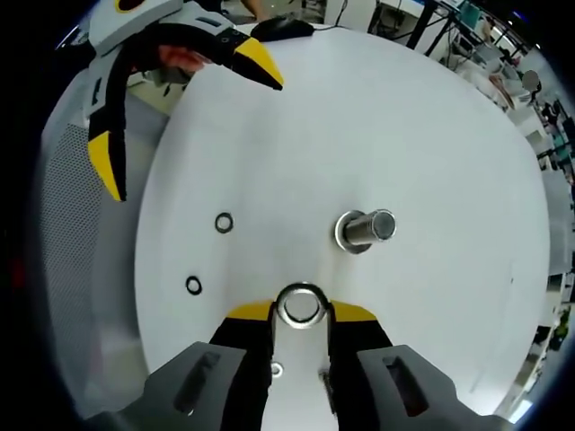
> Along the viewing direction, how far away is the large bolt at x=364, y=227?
The camera is 4.3 in from the large bolt at x=364, y=227.
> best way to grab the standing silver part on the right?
pinch the shaft from its sides
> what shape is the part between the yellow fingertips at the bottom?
It's a round ring with an open center.
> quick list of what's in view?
metal post, several rings, white table, two grippers
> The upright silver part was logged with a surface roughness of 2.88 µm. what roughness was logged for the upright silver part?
The logged surface roughness is 2.88 µm.
